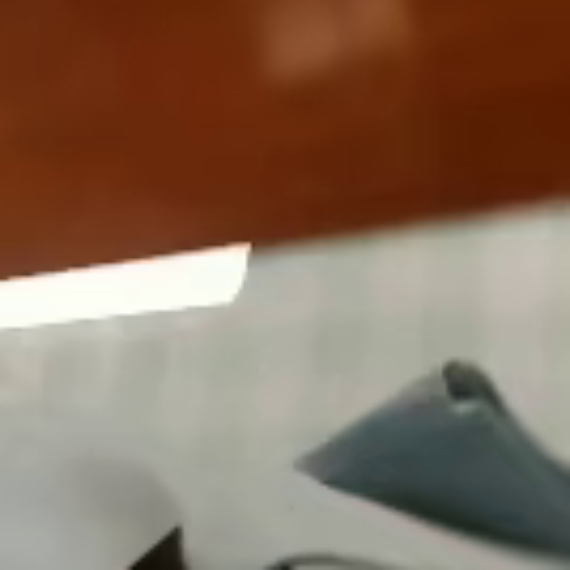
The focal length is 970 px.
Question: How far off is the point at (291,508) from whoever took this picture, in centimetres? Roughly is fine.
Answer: 62

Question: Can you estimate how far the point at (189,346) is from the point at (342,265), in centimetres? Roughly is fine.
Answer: 13

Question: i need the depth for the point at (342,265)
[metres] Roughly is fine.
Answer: 0.68

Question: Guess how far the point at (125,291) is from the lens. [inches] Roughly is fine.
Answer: 30

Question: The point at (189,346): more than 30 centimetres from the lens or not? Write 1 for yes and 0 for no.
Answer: 1

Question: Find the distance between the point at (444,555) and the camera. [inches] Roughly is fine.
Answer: 22

